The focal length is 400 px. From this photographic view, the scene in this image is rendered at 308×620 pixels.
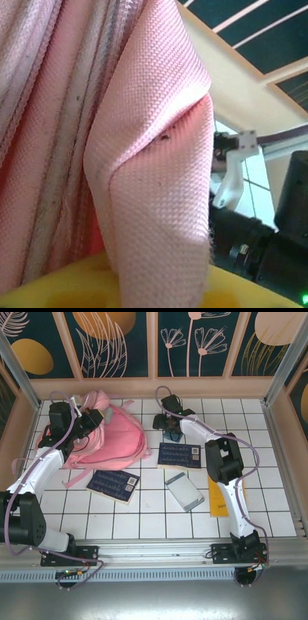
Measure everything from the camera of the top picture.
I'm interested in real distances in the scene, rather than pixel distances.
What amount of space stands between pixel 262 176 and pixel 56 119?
0.786 meters

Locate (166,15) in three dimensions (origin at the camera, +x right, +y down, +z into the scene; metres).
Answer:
(0.003, -0.034, 0.096)

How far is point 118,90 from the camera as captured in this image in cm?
8.7

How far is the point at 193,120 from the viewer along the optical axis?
0.294 ft

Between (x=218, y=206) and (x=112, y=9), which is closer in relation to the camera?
(x=112, y=9)

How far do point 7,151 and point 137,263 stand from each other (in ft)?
0.155

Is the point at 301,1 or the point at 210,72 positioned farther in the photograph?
the point at 210,72

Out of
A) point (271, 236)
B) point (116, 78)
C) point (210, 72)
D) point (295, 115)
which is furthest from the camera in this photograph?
point (295, 115)

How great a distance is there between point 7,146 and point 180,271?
0.054 m

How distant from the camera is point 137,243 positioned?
0.232ft

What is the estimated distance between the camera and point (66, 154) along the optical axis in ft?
0.299

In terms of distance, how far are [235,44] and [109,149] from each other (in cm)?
54.8

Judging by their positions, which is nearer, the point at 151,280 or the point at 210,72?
the point at 151,280

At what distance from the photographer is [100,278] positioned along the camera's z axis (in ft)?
0.251

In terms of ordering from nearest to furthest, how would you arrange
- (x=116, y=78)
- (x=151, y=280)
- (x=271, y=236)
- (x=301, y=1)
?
1. (x=151, y=280)
2. (x=116, y=78)
3. (x=271, y=236)
4. (x=301, y=1)

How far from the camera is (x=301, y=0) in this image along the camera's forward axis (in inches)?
20.16

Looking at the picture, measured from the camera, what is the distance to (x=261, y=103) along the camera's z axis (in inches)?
30.37

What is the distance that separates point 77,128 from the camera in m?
0.092

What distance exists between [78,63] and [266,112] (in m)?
0.760

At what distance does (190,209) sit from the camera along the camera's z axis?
7.5 cm

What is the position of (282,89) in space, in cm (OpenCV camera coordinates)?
(23.0, -11.8, 72.9)

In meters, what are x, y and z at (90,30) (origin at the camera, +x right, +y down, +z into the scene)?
(-0.016, -0.030, 0.096)

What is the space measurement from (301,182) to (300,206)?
17 mm
